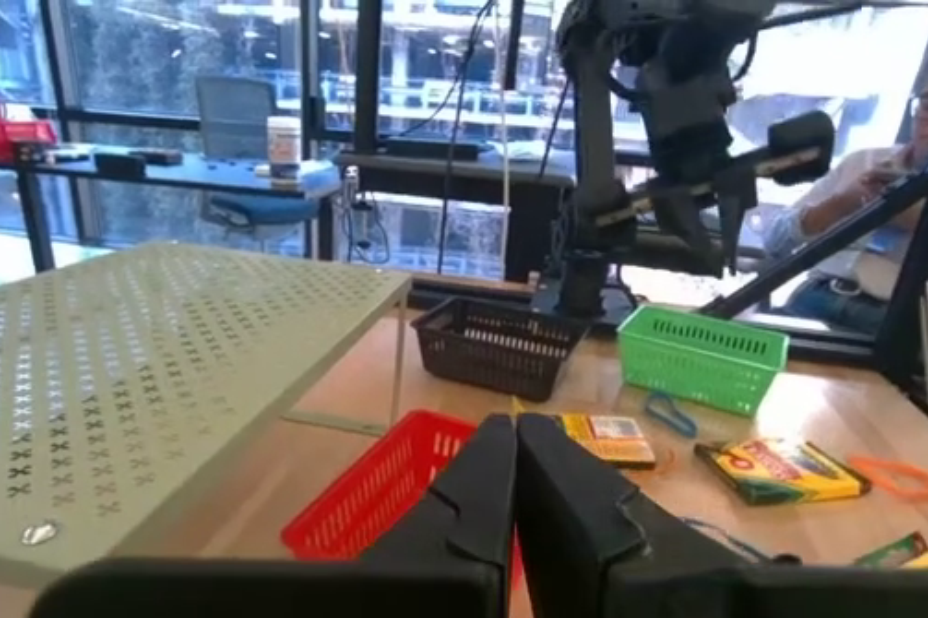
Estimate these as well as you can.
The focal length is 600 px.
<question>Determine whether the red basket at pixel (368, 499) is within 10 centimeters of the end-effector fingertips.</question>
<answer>no</answer>
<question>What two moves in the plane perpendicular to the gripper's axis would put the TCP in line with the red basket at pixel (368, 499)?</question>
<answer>6.2 centimeters to the left and 15.7 centimeters down</answer>
